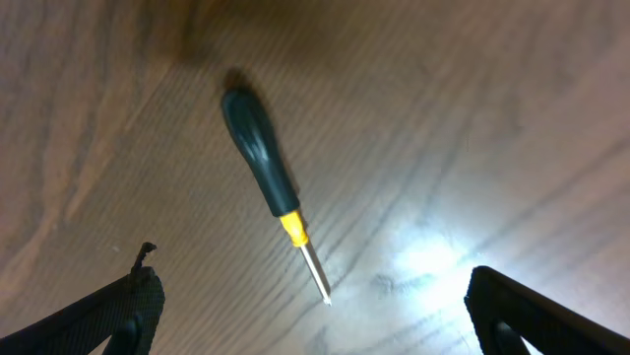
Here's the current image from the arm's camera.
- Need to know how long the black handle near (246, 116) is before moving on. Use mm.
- I'd say 76 millimetres.
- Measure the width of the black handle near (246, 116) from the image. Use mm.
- I'd say 19 millimetres.
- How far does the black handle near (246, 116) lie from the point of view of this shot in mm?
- 173 millimetres from the camera.
